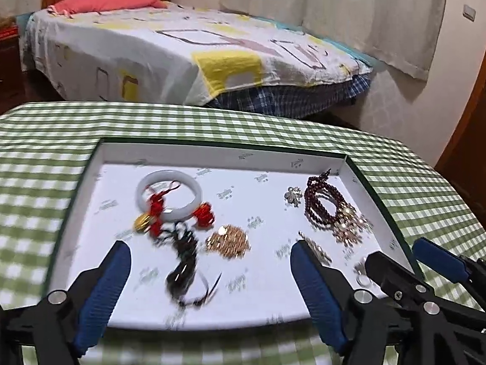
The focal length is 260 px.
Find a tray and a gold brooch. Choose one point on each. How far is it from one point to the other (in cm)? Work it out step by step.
Tray: at (245, 182), depth ≈ 30.6 cm
Gold brooch: at (228, 241), depth ≈ 23.7 cm
Offset in the image plane ≈ 5.9 cm
Depth offset = 30.6 − 23.7 = 6.9 cm
Straight-line distance = √(offset in the image plane² + depth offset²) = √(5.9² + 6.9²) = 9.1 cm
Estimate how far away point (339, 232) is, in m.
0.253
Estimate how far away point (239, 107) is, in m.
0.615
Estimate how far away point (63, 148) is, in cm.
31.6
